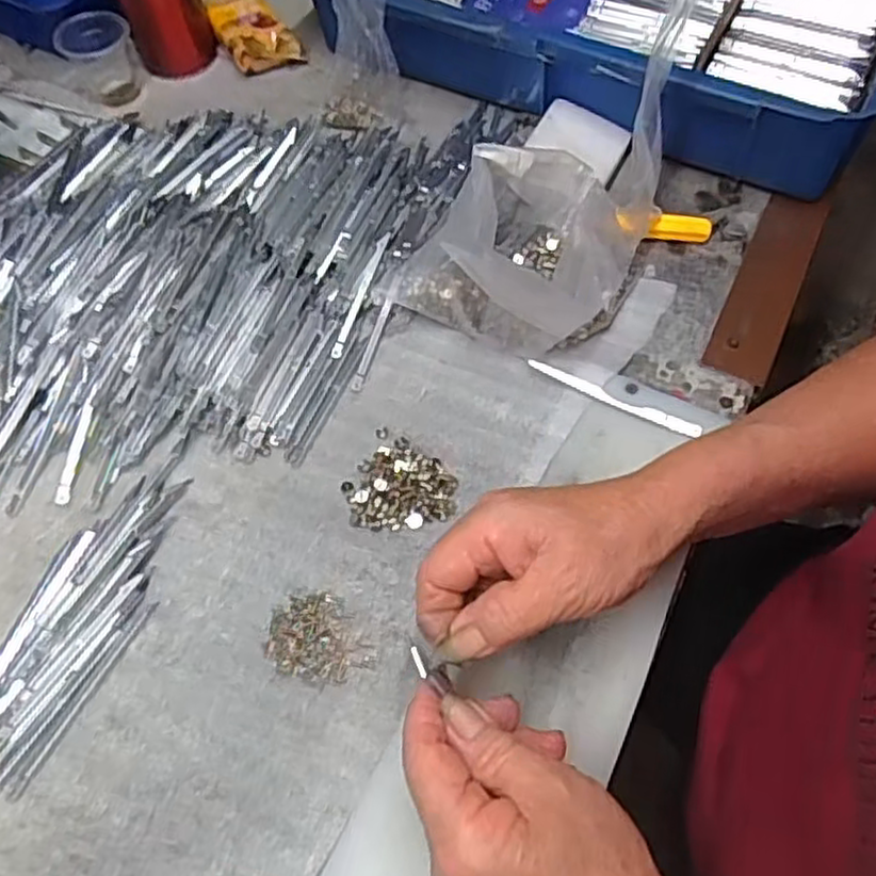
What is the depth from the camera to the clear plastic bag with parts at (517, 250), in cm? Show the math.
Edges: (445, 214), (626, 287)
Real size across the view ≈ 11.6 cm
Size in pixels = sqrt((626 - 445)^2 + (287 - 214)^2) = 195 px
Focal length ≈ 770 px
Distance from the camera = focal length * real size / size in pixels = 770 * 11.6 / 195 = 45.8 cm
